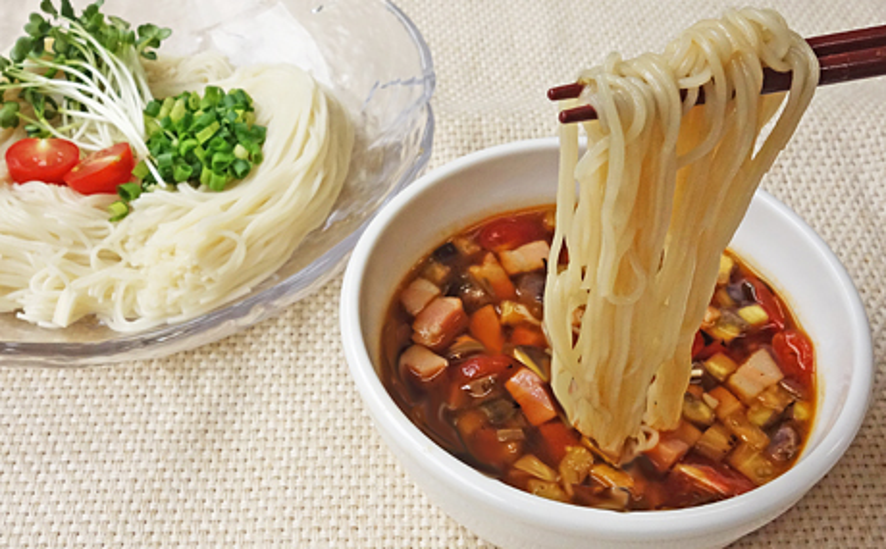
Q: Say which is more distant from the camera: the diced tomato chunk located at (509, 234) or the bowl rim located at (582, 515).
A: The diced tomato chunk
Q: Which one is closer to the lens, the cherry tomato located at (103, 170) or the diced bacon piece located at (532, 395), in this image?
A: The diced bacon piece
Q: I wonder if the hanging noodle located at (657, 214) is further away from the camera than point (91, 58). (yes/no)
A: No
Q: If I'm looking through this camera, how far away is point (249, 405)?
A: Around 38.1 centimetres
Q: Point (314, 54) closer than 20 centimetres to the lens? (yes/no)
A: No
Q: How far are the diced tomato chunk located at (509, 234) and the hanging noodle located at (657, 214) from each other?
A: Around 8.7 centimetres
